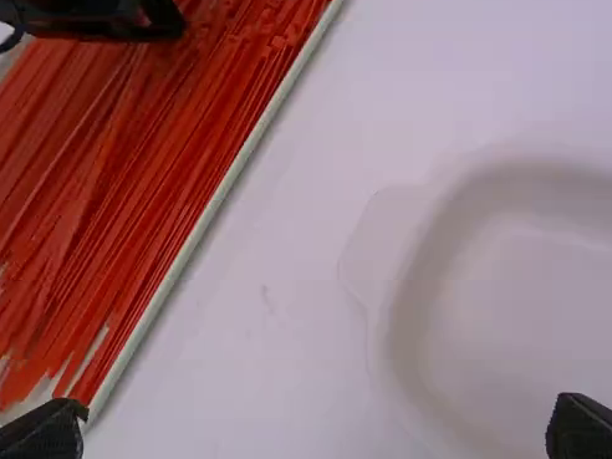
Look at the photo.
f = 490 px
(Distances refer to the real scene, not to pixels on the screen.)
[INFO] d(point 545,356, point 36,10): 31 cm
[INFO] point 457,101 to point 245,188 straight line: 14 cm
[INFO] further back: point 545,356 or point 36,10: point 36,10
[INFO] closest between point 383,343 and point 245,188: point 383,343
